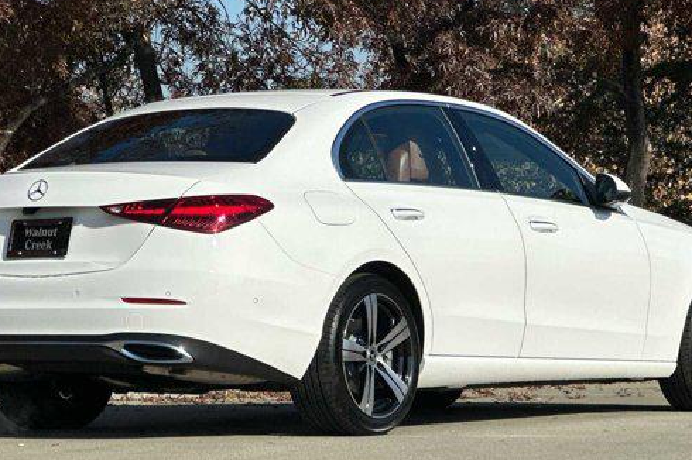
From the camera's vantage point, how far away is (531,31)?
1751 centimetres

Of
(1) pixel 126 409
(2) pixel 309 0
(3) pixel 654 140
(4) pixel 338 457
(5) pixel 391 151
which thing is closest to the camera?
(4) pixel 338 457

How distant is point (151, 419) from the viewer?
10.0 meters

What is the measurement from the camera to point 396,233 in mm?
8409

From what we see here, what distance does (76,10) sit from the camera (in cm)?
1637

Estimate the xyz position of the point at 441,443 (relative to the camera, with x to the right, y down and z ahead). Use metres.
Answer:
(0.42, 0.93, 8.10)

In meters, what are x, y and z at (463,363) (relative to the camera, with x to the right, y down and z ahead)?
(0.57, 0.64, 8.89)

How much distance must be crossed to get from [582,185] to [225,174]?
2.82m

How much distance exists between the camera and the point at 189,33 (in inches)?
674

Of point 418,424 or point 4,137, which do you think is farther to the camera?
point 4,137

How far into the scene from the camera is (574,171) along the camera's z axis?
10.1m

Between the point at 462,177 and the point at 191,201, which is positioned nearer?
the point at 191,201

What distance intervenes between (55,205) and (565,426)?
9.49 feet

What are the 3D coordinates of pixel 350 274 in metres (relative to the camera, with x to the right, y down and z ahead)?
(0.02, 0.20, 8.21)

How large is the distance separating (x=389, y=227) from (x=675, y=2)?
903 cm

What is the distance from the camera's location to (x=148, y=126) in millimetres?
8853

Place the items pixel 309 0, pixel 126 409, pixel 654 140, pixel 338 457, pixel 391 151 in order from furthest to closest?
1. pixel 654 140
2. pixel 309 0
3. pixel 126 409
4. pixel 391 151
5. pixel 338 457

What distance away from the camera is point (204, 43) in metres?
17.0

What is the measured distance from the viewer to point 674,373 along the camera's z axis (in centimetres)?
1036

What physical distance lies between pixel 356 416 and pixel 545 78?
9579 millimetres

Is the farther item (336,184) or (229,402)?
(229,402)

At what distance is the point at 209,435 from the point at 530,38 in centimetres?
944

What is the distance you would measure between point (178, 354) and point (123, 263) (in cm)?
45
